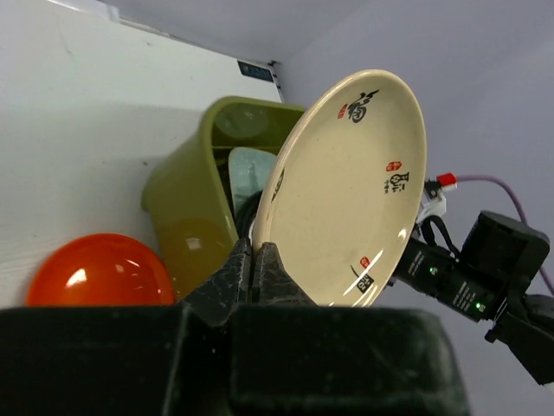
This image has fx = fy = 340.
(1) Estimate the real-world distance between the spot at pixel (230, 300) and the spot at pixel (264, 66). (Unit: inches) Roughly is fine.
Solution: 31 in
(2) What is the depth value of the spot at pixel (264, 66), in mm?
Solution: 788 mm
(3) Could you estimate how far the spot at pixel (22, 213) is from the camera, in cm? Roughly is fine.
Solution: 34 cm
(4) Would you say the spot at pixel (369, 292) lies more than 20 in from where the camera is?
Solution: no
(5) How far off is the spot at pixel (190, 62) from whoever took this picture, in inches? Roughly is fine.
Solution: 23 in
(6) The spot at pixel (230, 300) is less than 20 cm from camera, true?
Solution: yes
